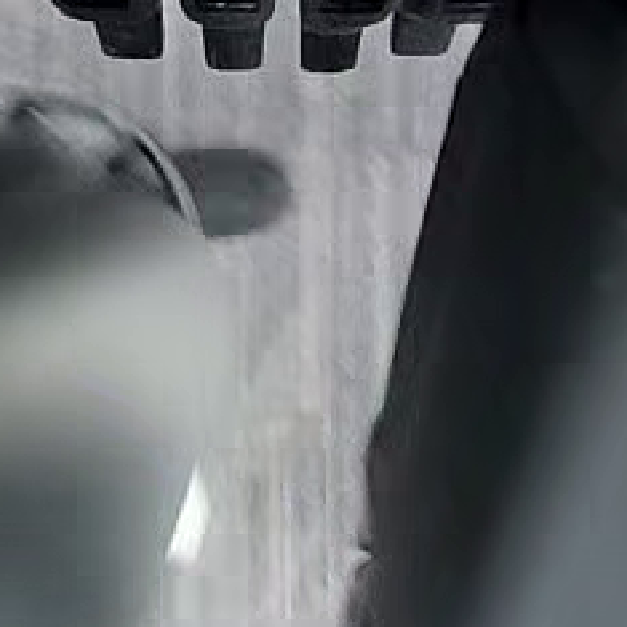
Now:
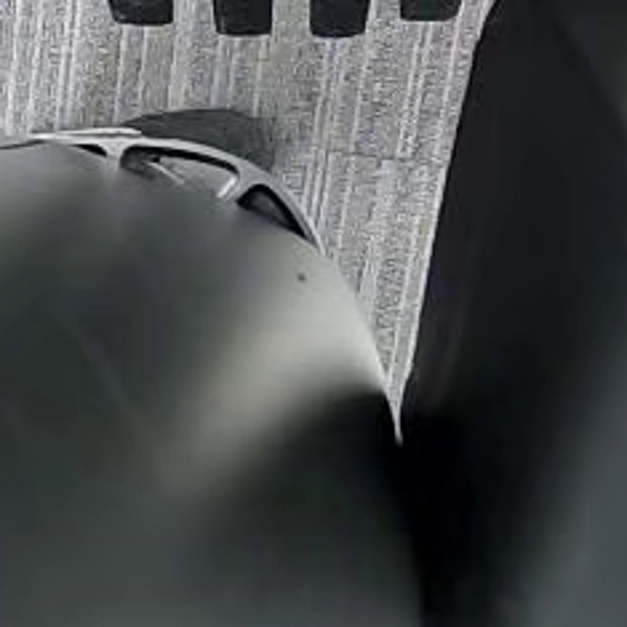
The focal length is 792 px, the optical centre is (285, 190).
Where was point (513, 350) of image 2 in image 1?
on the gripper
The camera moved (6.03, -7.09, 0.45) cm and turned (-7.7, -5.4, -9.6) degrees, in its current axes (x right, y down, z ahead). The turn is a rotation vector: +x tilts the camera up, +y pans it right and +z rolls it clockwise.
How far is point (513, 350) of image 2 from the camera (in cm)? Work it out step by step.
Match in image 1: it moves with the camera, so can't triangulate
Depth ≈ 6.0 cm
